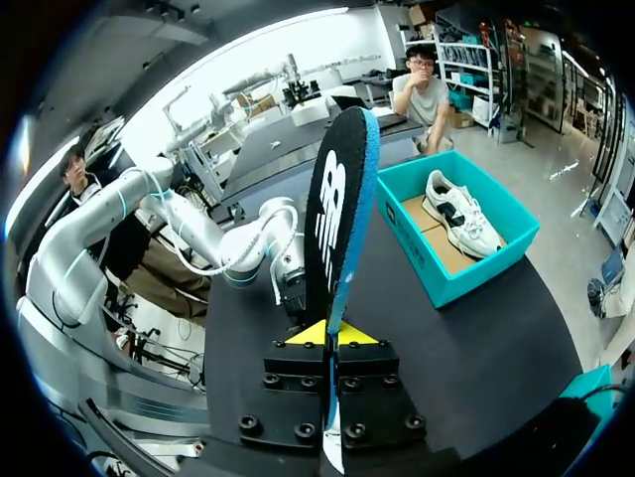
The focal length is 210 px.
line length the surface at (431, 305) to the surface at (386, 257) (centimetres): 17.5
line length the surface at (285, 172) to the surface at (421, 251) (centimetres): 89.5
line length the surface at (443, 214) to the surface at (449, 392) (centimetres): 44.1
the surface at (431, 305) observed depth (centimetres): 42.4
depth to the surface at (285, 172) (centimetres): 106.8
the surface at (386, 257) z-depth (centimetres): 53.9
